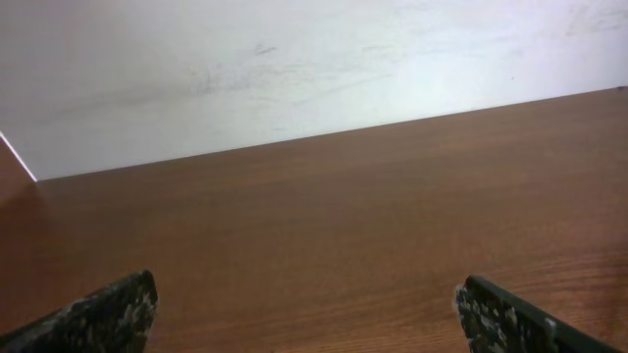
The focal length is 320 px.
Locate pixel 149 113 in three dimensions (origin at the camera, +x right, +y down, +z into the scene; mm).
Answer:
(-312, -121, 599)

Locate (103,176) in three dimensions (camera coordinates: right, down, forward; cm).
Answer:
(-41.9, -0.3, 62.7)

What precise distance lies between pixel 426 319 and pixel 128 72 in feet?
1.970

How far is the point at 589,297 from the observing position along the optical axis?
26.0 cm

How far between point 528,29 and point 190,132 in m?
0.649

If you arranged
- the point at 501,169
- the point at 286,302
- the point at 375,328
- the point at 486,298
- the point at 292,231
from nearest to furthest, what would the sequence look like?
the point at 486,298 → the point at 375,328 → the point at 286,302 → the point at 292,231 → the point at 501,169

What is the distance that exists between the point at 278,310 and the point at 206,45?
458 mm

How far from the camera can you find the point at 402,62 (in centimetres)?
57.7

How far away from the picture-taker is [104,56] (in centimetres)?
54.6

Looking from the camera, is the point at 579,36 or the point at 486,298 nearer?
the point at 486,298

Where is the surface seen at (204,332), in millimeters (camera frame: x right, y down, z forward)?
(-99, 140, 286)

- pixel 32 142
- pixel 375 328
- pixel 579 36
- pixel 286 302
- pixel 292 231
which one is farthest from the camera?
pixel 32 142

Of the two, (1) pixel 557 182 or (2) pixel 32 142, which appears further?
(2) pixel 32 142

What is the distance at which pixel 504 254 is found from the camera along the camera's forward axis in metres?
0.311

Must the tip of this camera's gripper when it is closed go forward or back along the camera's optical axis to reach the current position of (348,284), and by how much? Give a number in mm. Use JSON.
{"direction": "forward", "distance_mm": 213}

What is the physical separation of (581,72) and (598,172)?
318 millimetres

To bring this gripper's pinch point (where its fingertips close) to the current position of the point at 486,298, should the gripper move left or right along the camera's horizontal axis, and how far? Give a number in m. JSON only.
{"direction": "right", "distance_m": 0.046}

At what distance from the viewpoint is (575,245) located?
12.08 inches

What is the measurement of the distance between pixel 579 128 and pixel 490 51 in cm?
19.7

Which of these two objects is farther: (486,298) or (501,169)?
(501,169)

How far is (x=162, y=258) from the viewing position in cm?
38.4

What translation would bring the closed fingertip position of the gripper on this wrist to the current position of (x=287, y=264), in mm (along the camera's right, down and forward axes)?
(-28, 60, 249)

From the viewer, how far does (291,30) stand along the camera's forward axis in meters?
0.542

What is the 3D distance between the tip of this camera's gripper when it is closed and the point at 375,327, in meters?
0.200

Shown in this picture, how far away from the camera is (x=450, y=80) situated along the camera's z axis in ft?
1.961

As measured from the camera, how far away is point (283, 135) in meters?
0.635

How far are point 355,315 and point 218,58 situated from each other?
478 millimetres
